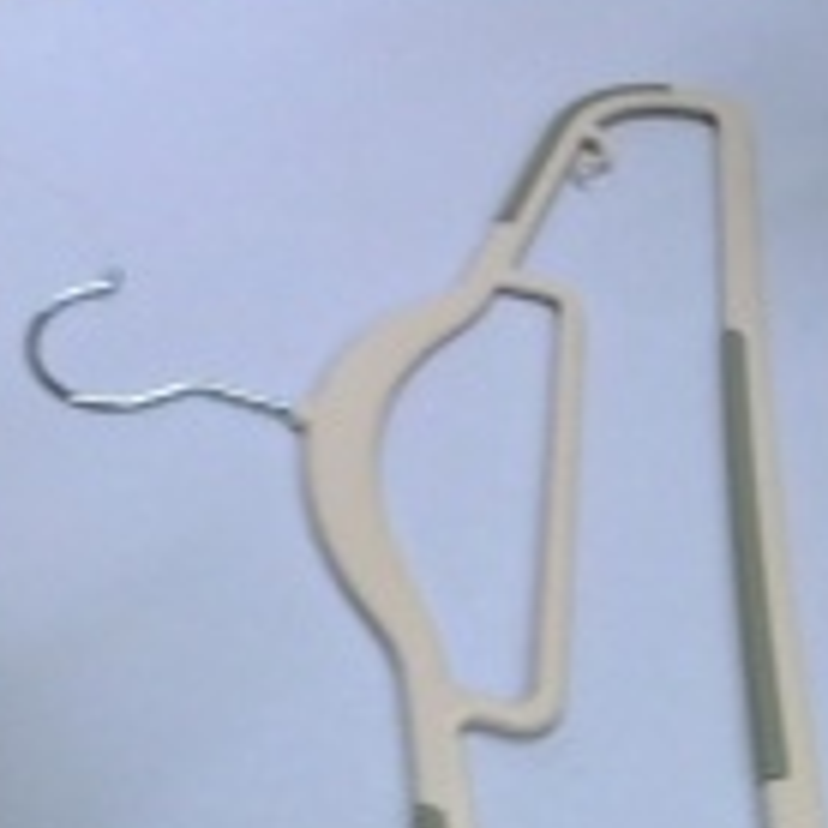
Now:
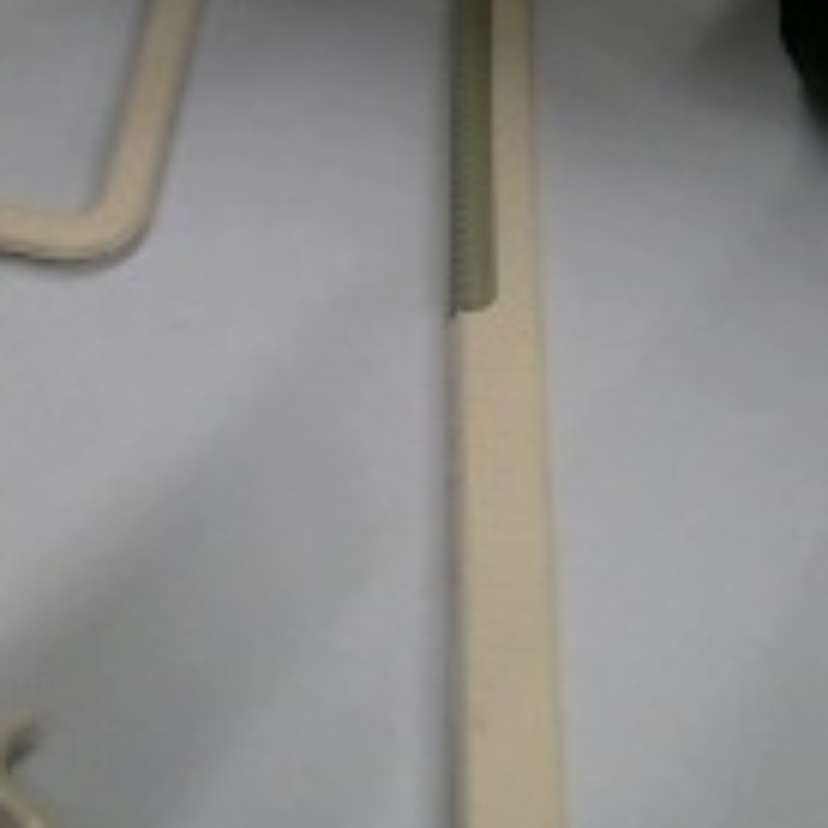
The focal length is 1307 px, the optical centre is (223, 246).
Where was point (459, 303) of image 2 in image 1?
[765, 772]
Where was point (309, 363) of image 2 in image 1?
[678, 807]
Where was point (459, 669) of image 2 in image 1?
out of view
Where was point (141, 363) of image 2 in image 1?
[574, 801]
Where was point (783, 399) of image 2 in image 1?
out of view
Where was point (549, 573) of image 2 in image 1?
out of view
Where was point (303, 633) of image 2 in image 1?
out of view
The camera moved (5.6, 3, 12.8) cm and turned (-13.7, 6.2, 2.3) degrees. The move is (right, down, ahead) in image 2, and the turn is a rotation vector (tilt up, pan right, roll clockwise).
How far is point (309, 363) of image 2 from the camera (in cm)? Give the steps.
Same point in image 1: (678, 807)
Lens distortion: small
Without the rotation = (678, 807) rotated by (13.7, -6.2, -2.3) degrees = (514, 441)
Shift in x = 514 - 309 = 205 px
Pixels from centre = 514 - 223 = 291 px
Depth = (focal length × move right - pixels from centre × move ahead) / shift = (1307 × 5.6 - 291 × 12.8) / 205 = (7319.2 - 3724.8) / 205 = 3594.4 / 205 = 17.5 cm
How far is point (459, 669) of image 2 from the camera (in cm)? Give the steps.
Same point in image 1: out of view, so can't triangulate
Depth ≈ 14.8 cm
